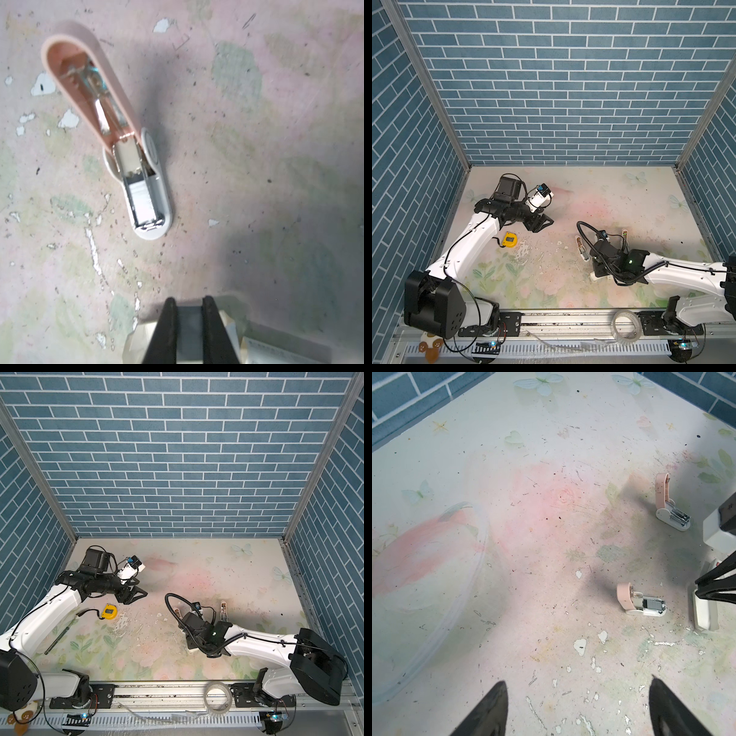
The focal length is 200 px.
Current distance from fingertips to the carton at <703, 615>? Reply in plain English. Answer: From the end effector fingertips to the carton at <703, 615> it is 0.302 m.
